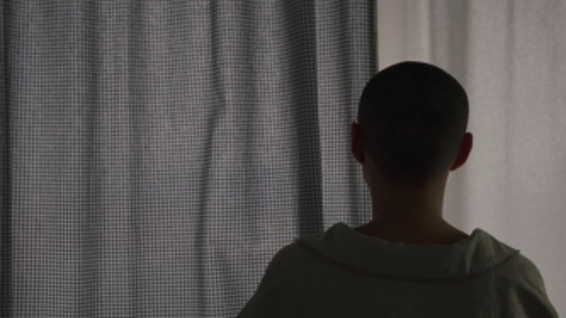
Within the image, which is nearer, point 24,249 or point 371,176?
point 371,176

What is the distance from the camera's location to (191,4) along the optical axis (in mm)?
1771

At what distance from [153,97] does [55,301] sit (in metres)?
0.43

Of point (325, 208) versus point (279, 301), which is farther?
point (325, 208)

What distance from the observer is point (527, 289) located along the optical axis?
102 cm

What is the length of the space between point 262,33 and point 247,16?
44 millimetres

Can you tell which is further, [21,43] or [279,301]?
[21,43]

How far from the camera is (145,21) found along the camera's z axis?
1.77m

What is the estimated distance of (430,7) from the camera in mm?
1837

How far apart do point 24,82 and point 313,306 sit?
0.98m

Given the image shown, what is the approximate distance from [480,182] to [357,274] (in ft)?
2.87

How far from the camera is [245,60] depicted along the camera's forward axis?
1.75 meters

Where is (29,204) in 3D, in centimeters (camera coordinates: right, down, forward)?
(-48, 9, 175)

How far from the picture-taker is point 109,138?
1758mm

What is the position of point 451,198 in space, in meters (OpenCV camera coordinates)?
(0.34, 0.08, 1.80)

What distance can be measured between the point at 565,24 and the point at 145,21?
84 cm

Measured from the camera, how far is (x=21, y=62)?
176cm

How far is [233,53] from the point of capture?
1.75m

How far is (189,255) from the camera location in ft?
5.68

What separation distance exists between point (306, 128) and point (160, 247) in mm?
363

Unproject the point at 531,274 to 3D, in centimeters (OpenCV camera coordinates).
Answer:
(30, 14, 104)
